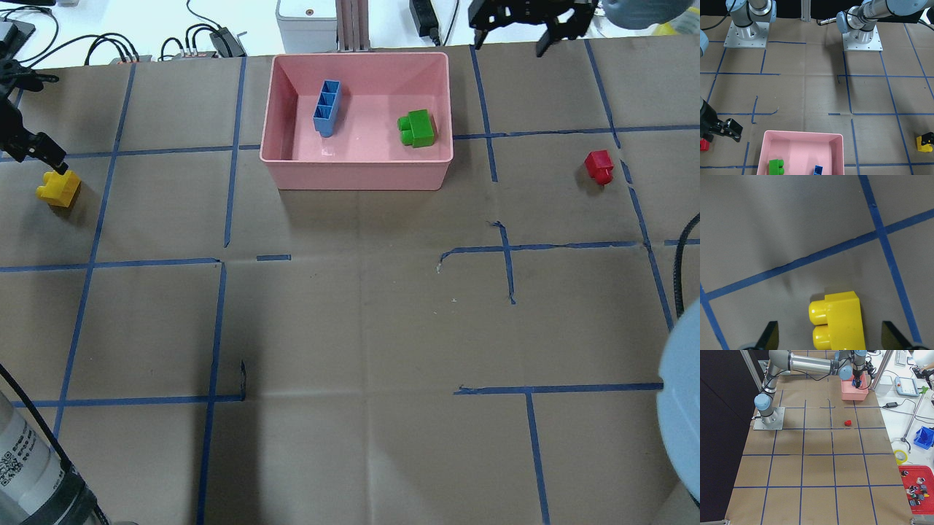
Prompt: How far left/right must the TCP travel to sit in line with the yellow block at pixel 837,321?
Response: 9 mm right

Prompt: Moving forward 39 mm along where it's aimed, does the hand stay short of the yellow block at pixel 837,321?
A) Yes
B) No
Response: B) No

